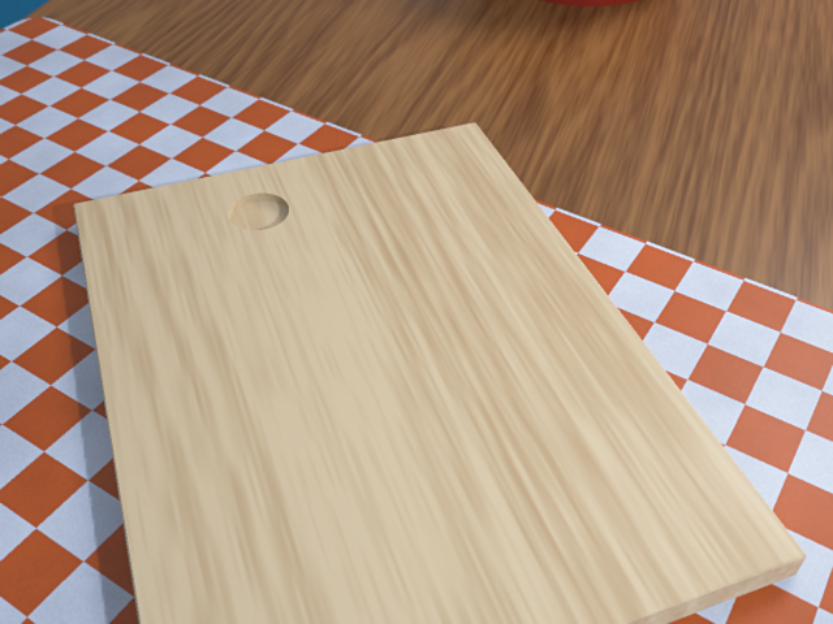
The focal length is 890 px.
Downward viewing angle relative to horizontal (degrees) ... 44
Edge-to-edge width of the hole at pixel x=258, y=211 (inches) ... 0.8
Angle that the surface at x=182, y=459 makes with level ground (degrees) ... 0
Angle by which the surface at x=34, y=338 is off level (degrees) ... 0
